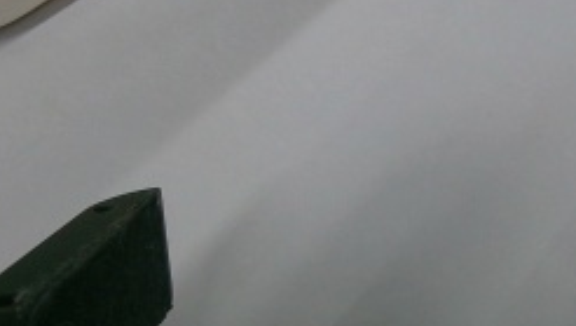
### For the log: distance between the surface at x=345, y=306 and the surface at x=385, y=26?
9.9 centimeters

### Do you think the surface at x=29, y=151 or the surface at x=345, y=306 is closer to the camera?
the surface at x=345, y=306

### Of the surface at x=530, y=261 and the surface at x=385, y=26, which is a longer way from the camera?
the surface at x=385, y=26

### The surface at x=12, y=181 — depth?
17.6 centimeters

